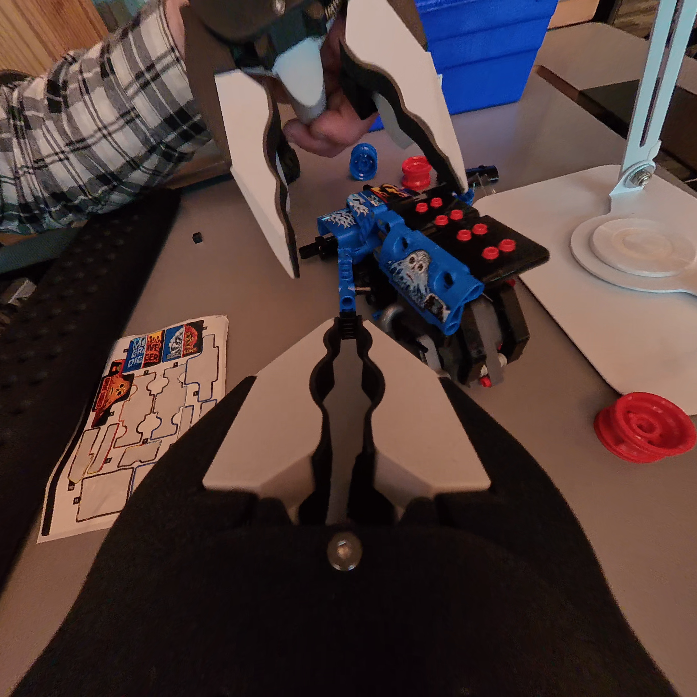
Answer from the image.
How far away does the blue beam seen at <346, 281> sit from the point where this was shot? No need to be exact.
15 cm.
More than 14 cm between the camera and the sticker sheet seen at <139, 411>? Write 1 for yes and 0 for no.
1
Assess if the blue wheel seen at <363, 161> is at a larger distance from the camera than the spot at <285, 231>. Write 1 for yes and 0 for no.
1
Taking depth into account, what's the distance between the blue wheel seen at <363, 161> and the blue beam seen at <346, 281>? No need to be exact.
25 cm.
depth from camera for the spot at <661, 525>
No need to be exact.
13 cm.
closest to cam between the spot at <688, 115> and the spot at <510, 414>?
The spot at <510, 414>.
